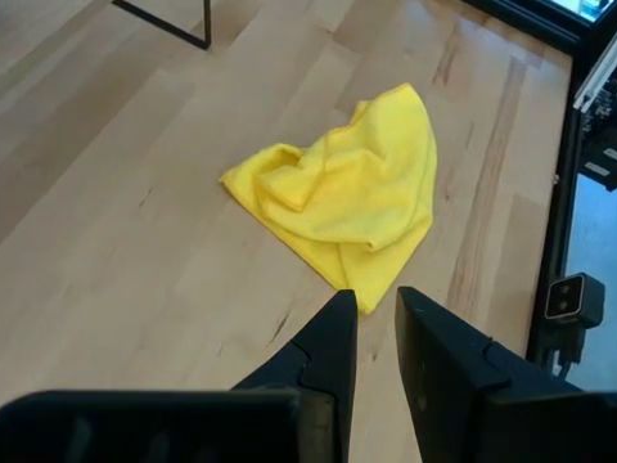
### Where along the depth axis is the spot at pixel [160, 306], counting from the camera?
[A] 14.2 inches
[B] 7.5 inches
[A] 14.2 inches

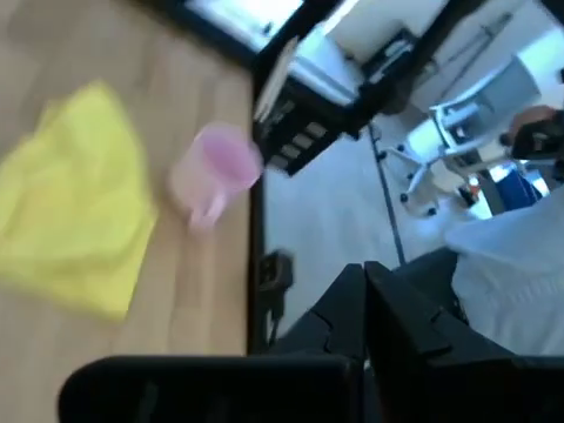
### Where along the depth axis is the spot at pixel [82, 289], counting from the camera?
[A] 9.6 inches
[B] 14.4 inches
[B] 14.4 inches

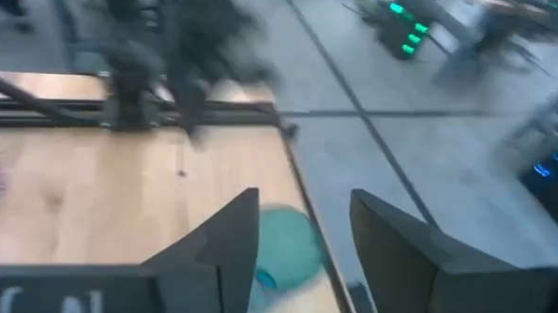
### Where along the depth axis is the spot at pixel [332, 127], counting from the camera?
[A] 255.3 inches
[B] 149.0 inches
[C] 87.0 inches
[C] 87.0 inches

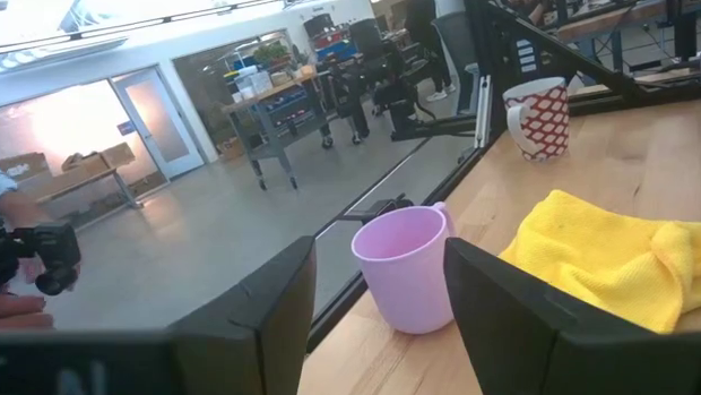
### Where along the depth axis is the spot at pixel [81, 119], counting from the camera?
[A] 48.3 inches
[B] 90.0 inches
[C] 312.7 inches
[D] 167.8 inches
[D] 167.8 inches

